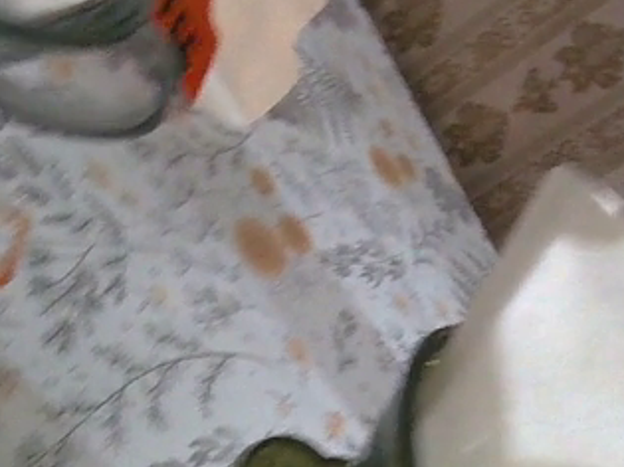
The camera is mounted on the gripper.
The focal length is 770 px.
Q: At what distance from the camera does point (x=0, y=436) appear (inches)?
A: Roughly 11.1 inches from the viewpoint.
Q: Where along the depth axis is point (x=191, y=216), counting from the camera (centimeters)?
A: Close to 42.7 centimeters.
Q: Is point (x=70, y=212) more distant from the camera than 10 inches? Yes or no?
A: yes
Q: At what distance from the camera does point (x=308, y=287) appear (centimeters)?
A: Close to 47.5 centimeters.
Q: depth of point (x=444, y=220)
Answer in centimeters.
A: 68.5 centimeters, roughly.
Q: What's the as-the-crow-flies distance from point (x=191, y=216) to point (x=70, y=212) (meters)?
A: Around 0.077 meters.
